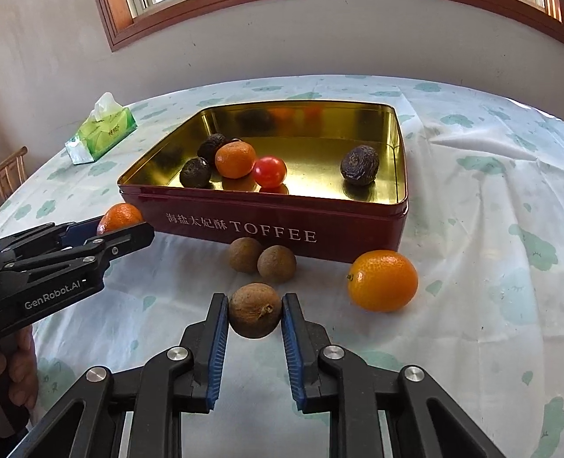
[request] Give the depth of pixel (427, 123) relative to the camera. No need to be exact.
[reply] approx. 316 mm
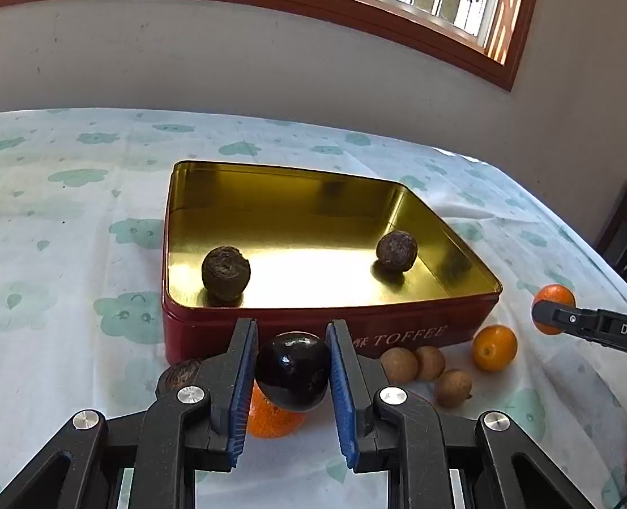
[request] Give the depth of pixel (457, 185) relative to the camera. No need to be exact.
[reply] approx. 593 mm
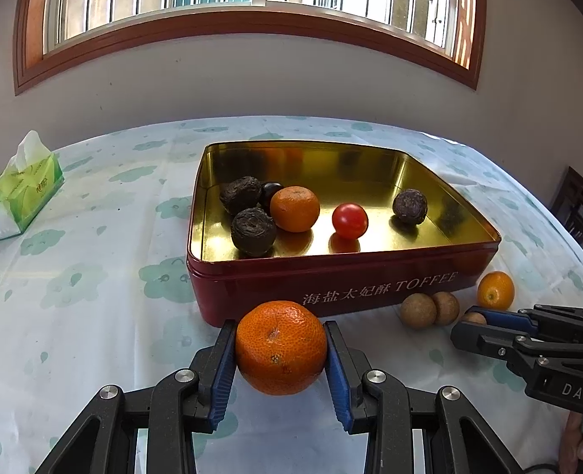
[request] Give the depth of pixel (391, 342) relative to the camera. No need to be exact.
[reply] approx. 142 mm
